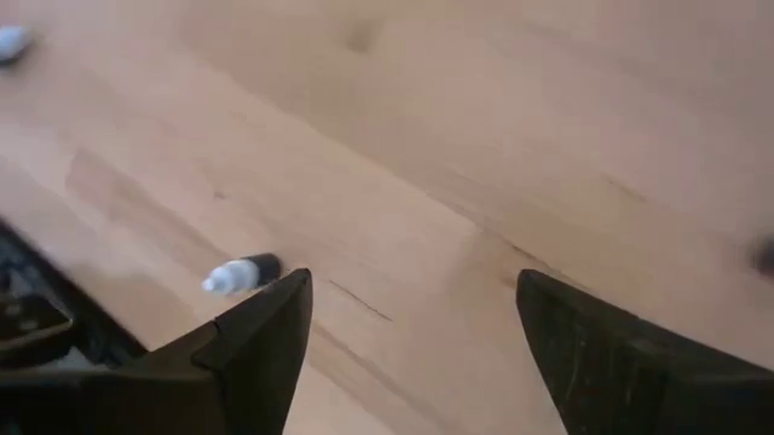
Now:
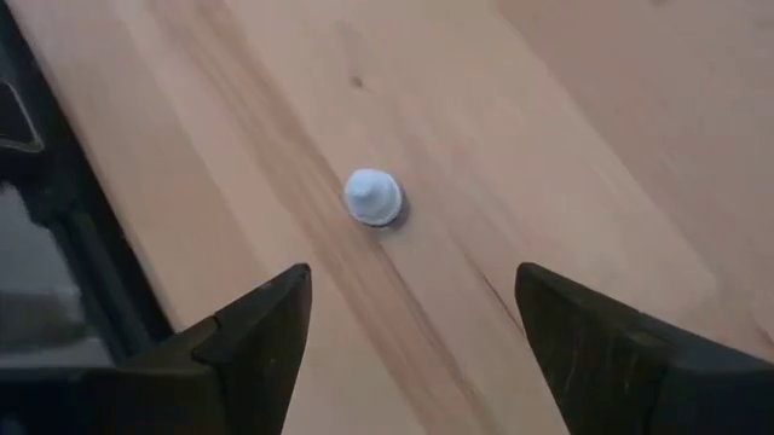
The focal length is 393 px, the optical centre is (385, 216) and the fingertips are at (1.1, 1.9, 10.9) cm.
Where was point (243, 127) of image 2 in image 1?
[173, 253]
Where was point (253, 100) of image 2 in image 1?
[170, 233]
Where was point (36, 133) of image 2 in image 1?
[69, 313]
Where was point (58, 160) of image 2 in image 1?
[89, 322]
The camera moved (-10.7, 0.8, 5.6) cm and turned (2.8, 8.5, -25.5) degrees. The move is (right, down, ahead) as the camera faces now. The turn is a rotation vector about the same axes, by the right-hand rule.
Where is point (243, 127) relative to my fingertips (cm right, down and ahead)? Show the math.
Same point in image 1: (173, 253)
Lens distortion: small
With the camera's turn undone = (173, 253) rotated by (-2.8, -8.5, 25.5) degrees = (93, 158)
Disparity in x = 93 - 243 = -150 px
Pixels from centre = 93 - 385 = -292 px
Depth = (focal length * move right - pixels from centre * move ahead) / disparity = (393 * (-10.7) - (-292) * 5.6) / (-150) = (-4205.1 - (-1635.2)) / (-150) = -2569.9 / (-150) = 17.1 cm
Right of the camera = (x - centre x) * depth / focal length = (243 - 385) * 17.1 / 393 = -6.2 cm
Down from the camera = (y - centre y) * depth / focal length = (127 - 216) * 17.1 / 393 = -3.9 cm
From the fingertips = (right, down, depth) - fingertips = (-6.2, -3.9, 17.1) - (1.1, 1.9, 10.9) = (-7.3, -5.8, 6.2) cm
Is that point where the fingertips would close? no
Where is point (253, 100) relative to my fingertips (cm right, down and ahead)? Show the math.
Same point in image 1: (170, 233)
Lens distortion: small
With the camera's turn undone = (170, 233) rotated by (-2.8, -8.5, 25.5) degrees = (101, 137)
Disparity in x = 101 - 253 = -152 px
Pixels from centre = 101 - 385 = -284 px
Depth = (focal length * move right - pixels from centre * move ahead) / disparity = (393 * (-10.7) - (-284) * 5.6) / (-152) = (-4205.1 - (-1590.4)) / (-152) = -2614.7 / (-152) = 17.2 cm
Right of the camera = (x - centre x) * depth / focal length = (253 - 385) * 17.2 / 393 = -5.8 cm
Down from the camera = (y - centre y) * depth / focal length = (100 - 216) * 17.2 / 393 = -5.1 cm
From the fingertips = (right, down, depth) - fingertips = (-5.8, -5.1, 17.2) - (1.1, 1.9, 10.9) = (-6.9, -7.0, 6.3) cm
Is that point where the fingertips would close? no
